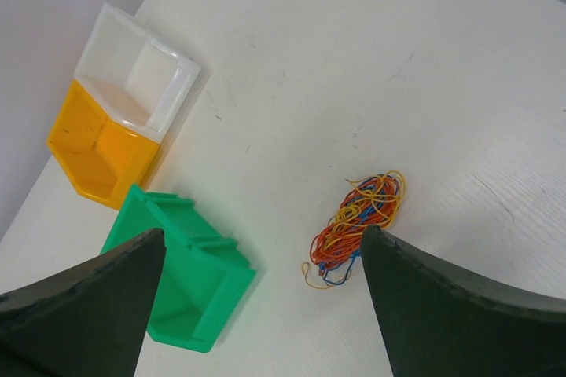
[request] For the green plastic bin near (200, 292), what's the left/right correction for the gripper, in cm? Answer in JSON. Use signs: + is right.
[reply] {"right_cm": -7.8}
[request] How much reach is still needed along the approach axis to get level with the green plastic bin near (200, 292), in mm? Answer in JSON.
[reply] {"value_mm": 92}
